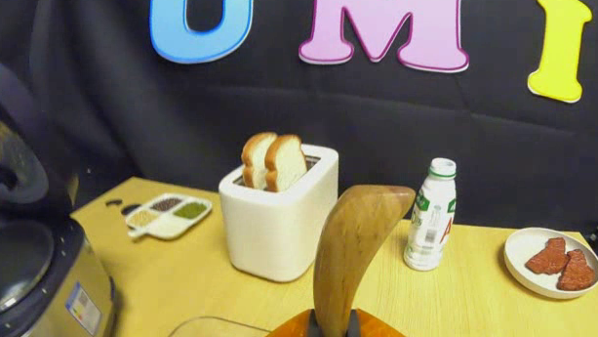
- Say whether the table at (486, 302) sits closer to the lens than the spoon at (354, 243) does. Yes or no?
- No.
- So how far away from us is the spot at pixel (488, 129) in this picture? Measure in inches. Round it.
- 24in.
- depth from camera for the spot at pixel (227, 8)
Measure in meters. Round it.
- 0.61m.
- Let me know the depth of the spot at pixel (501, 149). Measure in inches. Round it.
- 25in.
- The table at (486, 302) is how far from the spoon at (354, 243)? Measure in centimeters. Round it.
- 42cm.
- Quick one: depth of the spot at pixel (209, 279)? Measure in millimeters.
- 466mm.
